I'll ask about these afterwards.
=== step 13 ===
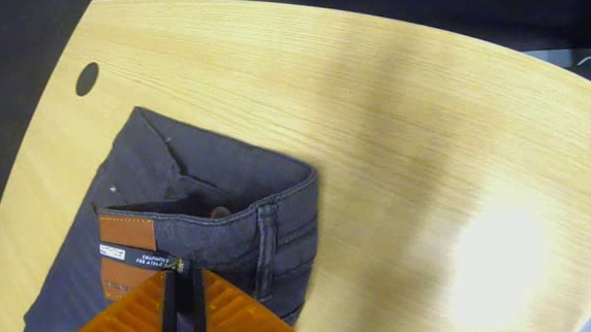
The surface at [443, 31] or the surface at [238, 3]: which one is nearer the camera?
surface at [443, 31]
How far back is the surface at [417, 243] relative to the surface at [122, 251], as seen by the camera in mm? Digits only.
55
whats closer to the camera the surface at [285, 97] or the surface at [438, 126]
surface at [438, 126]
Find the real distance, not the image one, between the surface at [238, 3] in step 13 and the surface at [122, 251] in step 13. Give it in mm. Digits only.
299
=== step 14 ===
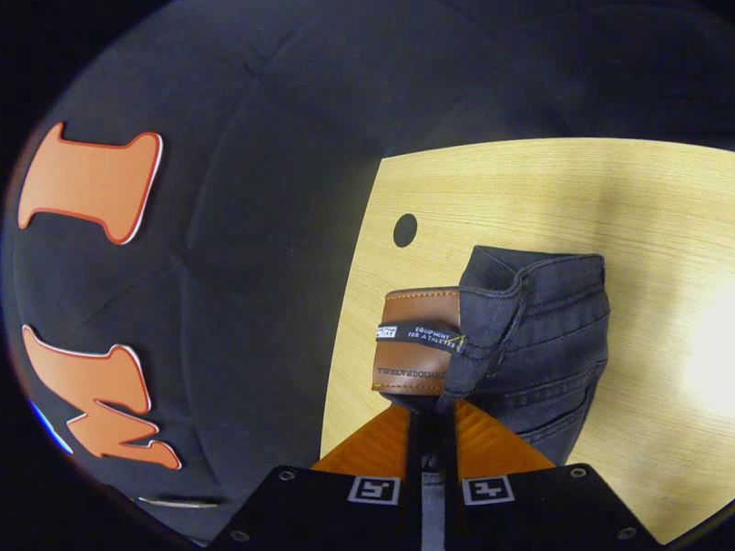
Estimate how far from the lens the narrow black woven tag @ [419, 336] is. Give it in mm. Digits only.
126
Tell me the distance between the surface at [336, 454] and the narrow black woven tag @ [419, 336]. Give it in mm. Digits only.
69
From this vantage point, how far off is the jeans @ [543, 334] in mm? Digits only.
153
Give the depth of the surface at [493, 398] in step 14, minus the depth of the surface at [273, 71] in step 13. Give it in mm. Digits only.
-123
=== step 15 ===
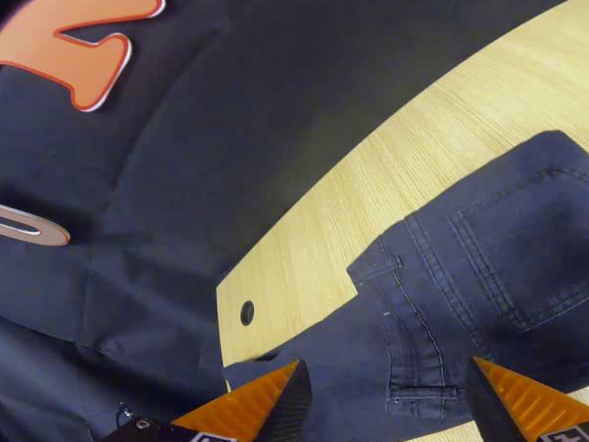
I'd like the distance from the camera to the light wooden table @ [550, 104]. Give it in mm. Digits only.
255
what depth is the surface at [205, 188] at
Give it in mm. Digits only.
500
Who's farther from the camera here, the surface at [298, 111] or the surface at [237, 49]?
surface at [298, 111]
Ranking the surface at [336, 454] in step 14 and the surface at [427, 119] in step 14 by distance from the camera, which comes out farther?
surface at [427, 119] in step 14
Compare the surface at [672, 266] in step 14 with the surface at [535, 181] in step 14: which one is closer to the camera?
surface at [672, 266] in step 14
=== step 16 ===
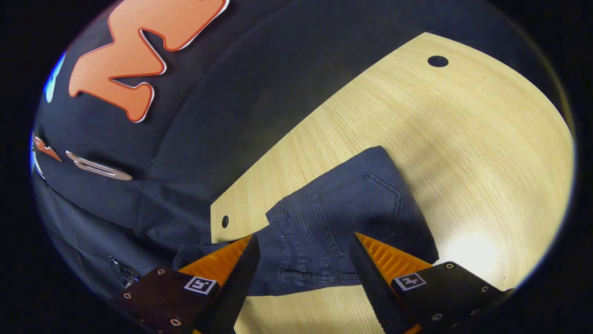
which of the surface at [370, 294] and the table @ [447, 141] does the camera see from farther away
table @ [447, 141]
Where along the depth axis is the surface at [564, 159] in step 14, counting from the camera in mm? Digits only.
239
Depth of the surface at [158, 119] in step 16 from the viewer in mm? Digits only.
333
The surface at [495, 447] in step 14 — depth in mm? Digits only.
81
